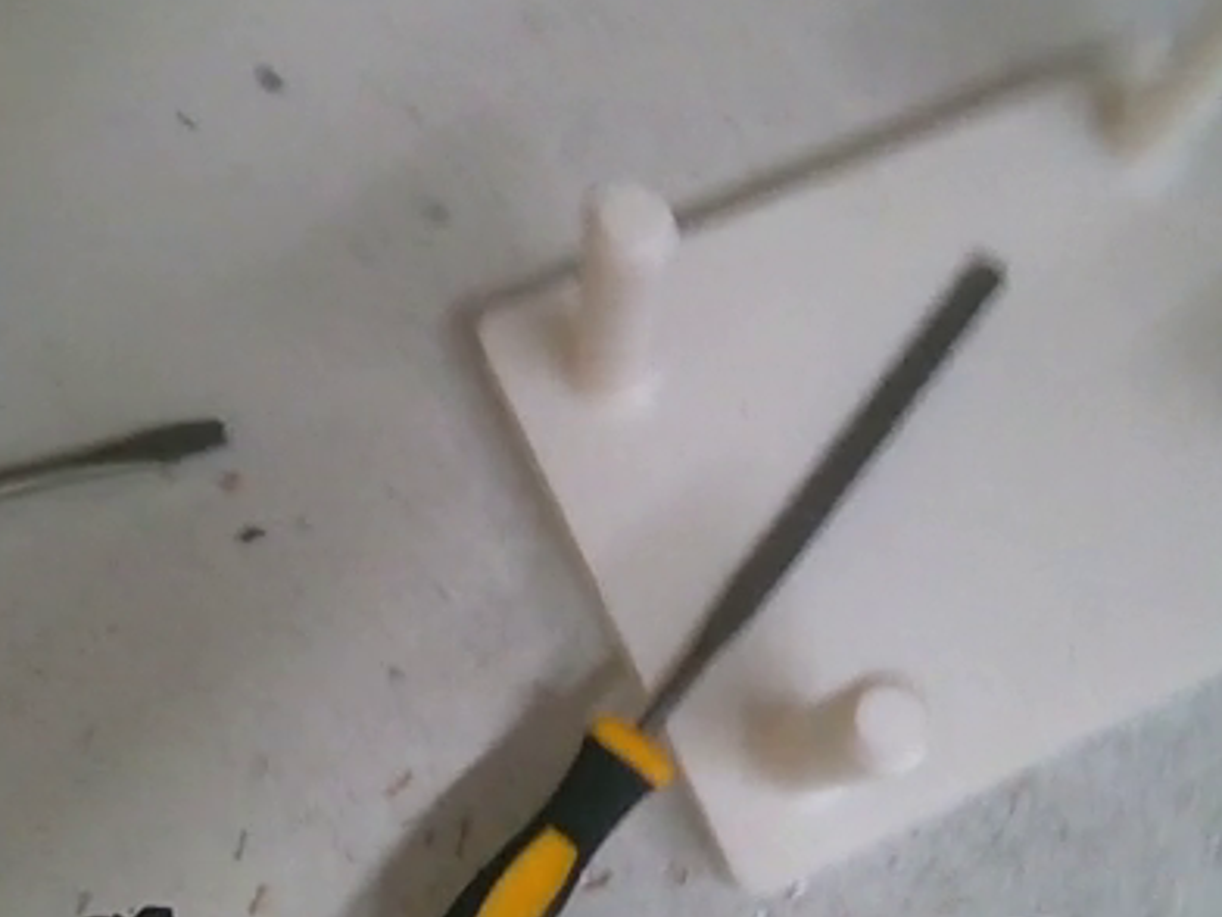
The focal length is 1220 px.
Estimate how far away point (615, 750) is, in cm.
21.0
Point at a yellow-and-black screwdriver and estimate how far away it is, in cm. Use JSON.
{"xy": [503, 915], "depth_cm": 20.2}
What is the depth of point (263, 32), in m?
0.266
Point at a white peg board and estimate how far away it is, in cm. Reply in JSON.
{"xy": [1086, 531], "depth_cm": 23.0}
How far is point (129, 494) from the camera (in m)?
0.242
